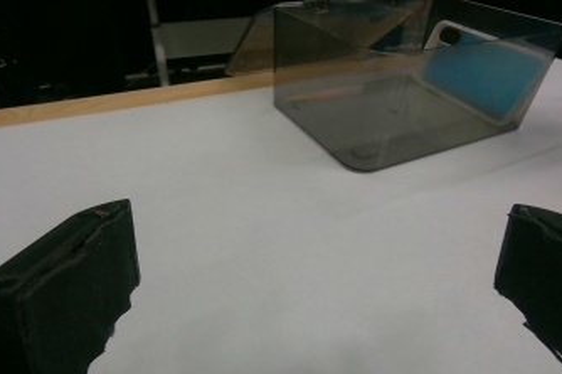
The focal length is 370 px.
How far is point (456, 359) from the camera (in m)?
0.182
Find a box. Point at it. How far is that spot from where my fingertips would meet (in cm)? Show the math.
Where the fingertips would meet: at (313, 226), depth ≈ 11.4 cm
Box: at (416, 86), depth ≈ 27.2 cm
Ahead = object depth - fingertip depth = 27.2 - 11.4 = 15.8 cm
Right of the fingertips ≈ 9.0 cm
Down from the fingertips ≈ -9.4 cm
Distance = sqrt(ahead^2 + right^2 + down^2) = sqrt(15.8^2 + 9.0^2 + (-9.4)^2) = 20.5 cm
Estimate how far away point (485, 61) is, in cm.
29.3
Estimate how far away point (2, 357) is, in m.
0.055
